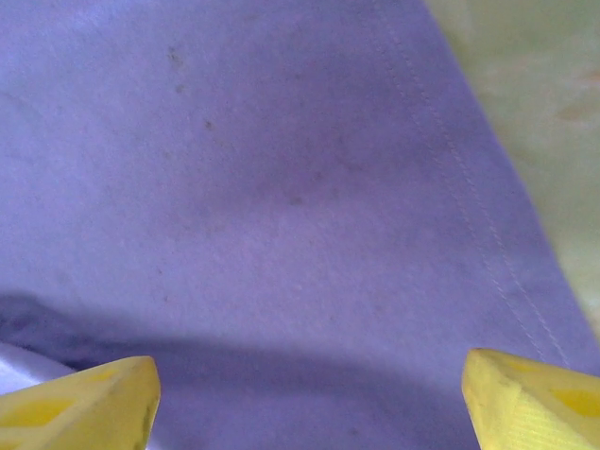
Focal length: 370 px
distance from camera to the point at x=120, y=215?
6.3in
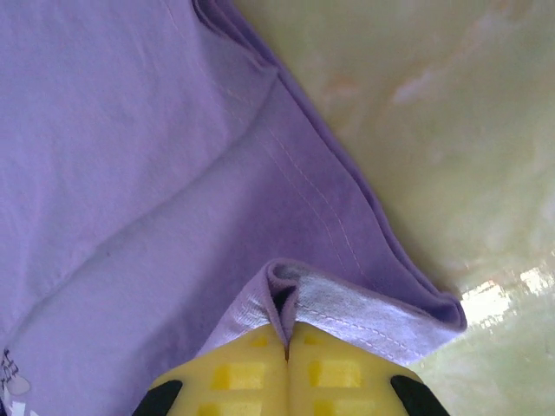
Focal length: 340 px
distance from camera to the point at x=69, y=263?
7.9in
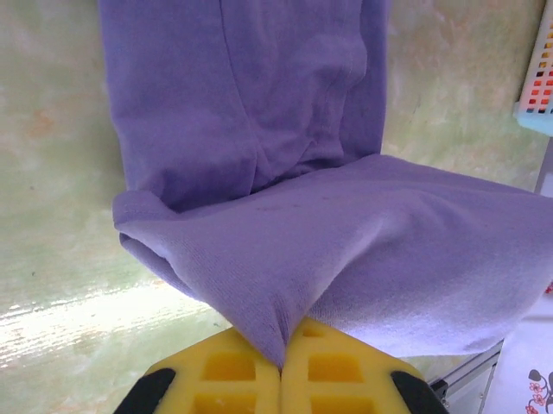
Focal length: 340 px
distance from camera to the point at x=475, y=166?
16.7in
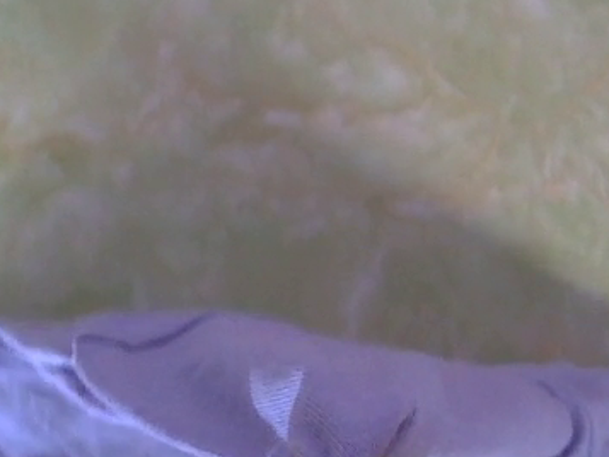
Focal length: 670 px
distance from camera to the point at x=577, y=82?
13.2in
